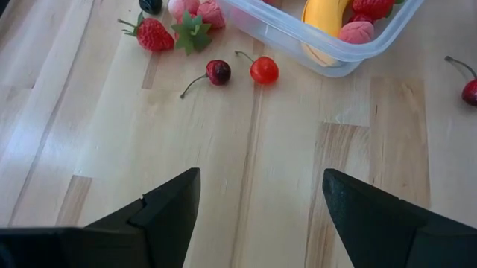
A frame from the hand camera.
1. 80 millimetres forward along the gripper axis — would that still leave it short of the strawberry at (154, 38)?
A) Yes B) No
A
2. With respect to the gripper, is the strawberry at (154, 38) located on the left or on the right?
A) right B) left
B
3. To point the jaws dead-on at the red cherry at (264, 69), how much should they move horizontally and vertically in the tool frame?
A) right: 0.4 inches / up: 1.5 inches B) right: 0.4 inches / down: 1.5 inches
A
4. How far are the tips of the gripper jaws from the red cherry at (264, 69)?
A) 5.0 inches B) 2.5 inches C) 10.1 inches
A
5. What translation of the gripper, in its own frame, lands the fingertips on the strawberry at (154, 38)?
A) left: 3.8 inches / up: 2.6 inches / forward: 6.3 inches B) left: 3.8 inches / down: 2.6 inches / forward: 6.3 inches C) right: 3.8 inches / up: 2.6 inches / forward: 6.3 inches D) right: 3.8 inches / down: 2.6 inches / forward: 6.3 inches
A
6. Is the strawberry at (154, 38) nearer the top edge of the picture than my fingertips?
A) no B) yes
B
